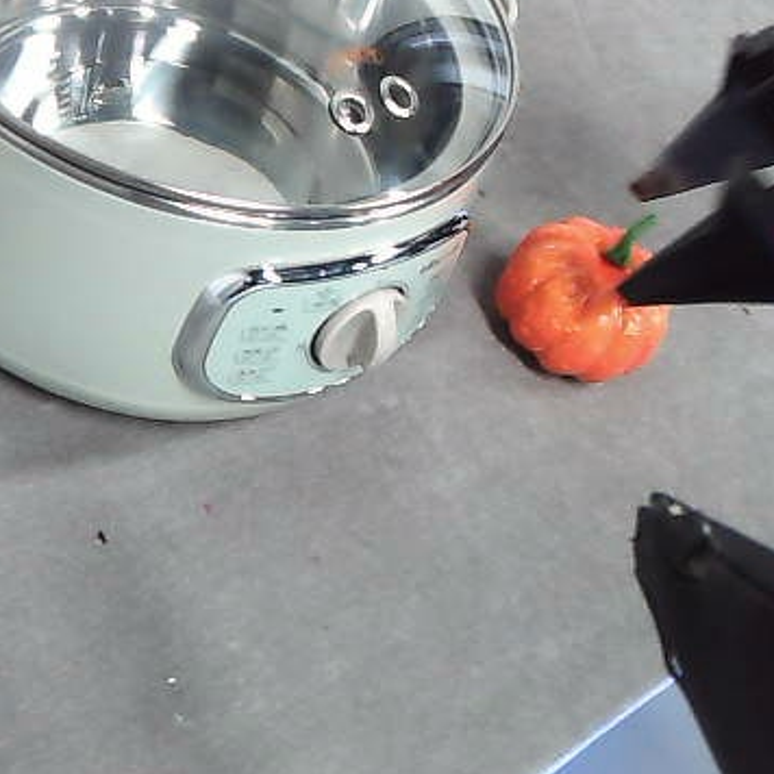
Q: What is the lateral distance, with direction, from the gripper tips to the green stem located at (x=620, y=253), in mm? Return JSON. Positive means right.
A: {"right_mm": 150}
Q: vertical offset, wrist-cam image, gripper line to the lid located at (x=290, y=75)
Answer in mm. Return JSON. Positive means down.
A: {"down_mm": -21}
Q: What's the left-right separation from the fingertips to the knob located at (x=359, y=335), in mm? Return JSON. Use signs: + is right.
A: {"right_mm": 18}
